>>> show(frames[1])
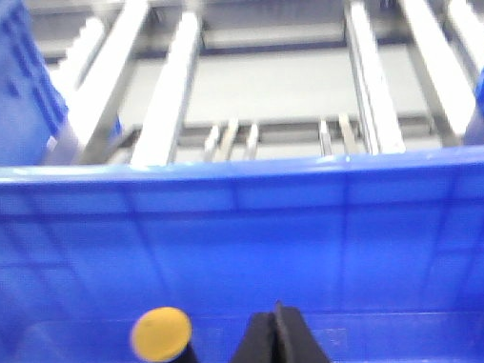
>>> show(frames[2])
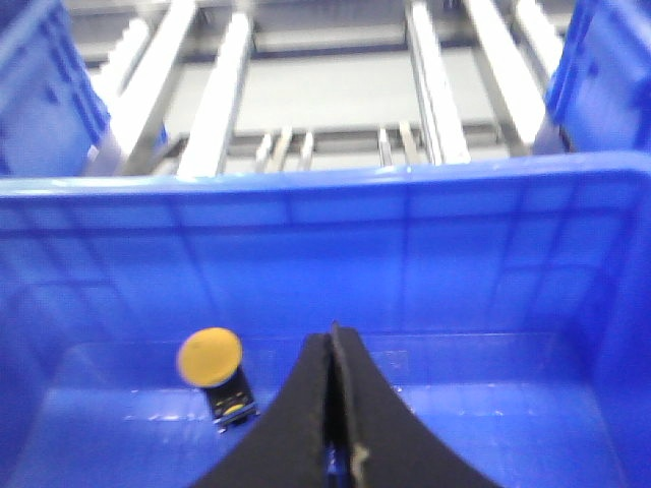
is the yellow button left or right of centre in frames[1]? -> left
